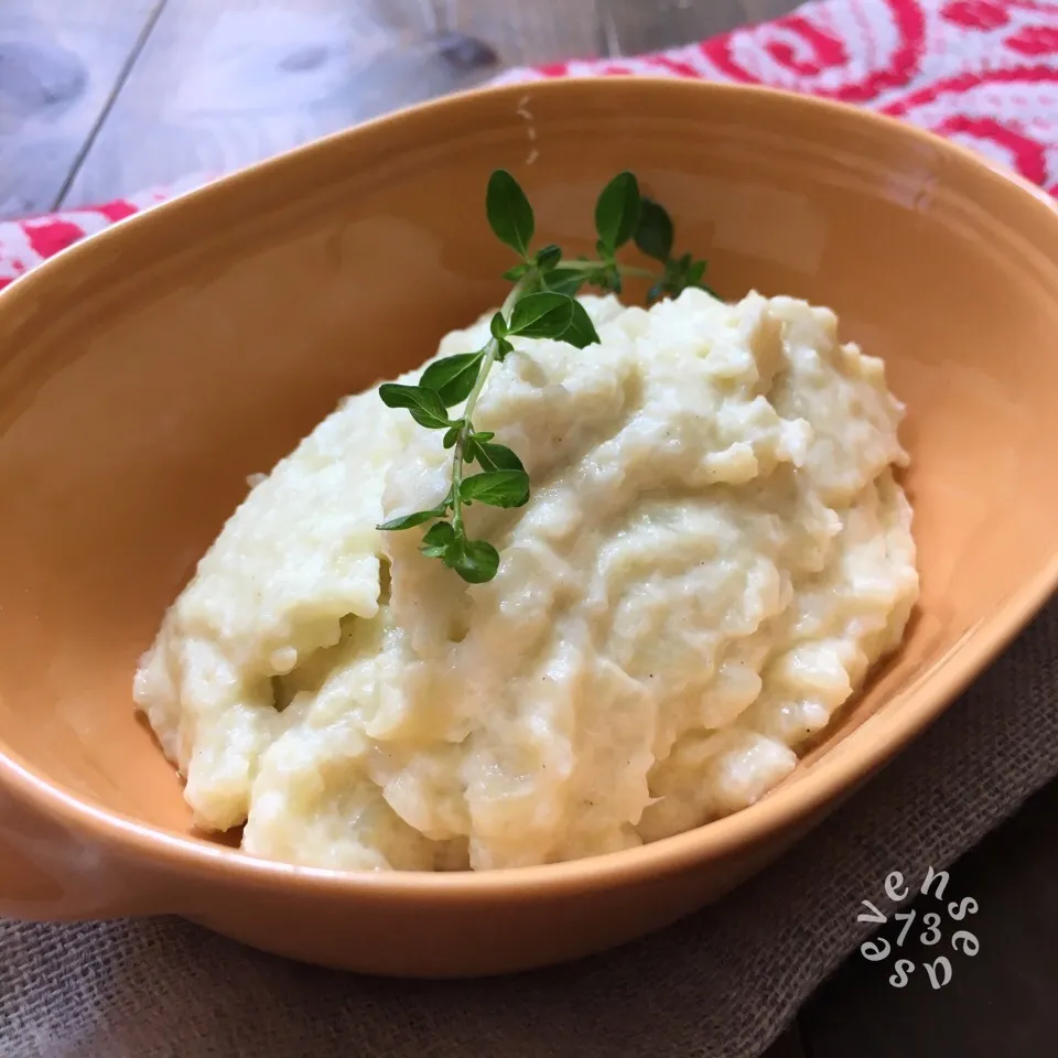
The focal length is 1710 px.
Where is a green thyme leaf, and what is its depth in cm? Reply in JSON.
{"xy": [509, 212], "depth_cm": 27.2}
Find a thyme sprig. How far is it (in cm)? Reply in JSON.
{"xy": [527, 321], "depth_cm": 25.1}
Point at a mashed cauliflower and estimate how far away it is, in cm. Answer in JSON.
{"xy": [581, 615], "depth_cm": 23.9}
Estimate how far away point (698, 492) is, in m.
0.25
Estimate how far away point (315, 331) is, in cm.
30.3
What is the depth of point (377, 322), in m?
0.31
